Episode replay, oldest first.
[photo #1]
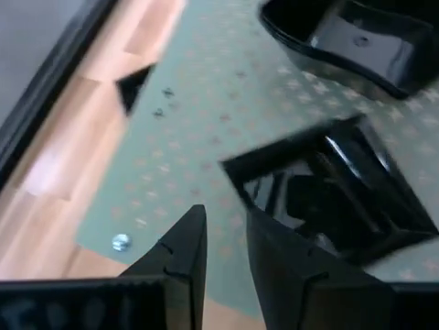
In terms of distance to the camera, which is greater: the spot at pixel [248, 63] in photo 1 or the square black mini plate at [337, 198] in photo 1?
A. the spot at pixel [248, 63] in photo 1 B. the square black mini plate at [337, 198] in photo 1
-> A
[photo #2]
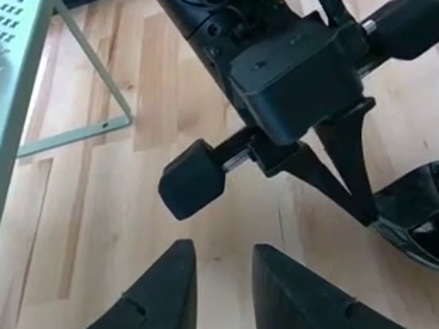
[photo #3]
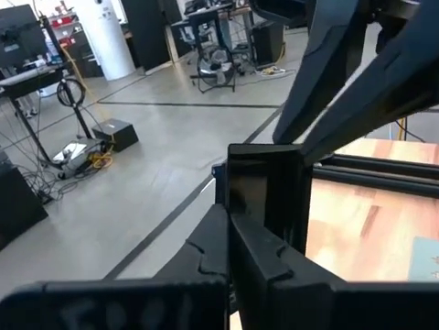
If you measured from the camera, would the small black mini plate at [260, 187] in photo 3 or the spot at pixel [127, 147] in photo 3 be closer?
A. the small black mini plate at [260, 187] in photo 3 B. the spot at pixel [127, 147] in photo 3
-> A
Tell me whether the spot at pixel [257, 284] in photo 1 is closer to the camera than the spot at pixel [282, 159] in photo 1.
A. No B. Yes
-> B
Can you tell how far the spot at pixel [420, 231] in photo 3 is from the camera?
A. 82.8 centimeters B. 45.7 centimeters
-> B
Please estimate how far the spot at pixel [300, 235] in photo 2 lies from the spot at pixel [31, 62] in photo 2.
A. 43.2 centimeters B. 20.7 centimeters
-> B
